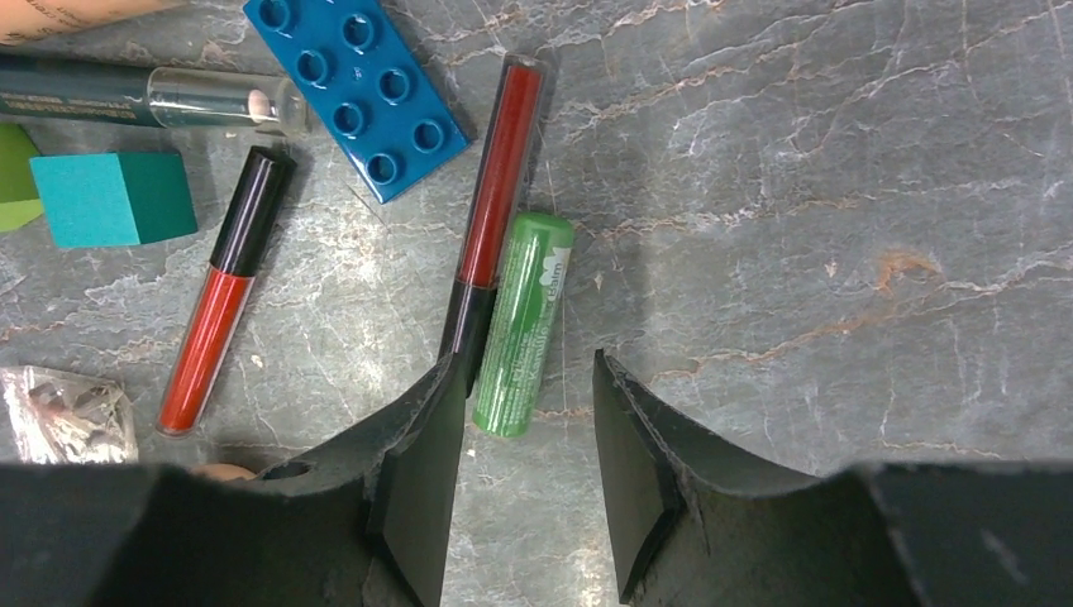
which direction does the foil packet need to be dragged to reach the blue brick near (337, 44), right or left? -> right
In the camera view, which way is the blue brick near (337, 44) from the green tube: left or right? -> left
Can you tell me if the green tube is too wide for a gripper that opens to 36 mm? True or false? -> false
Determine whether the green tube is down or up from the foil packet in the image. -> up
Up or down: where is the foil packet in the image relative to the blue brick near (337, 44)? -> down
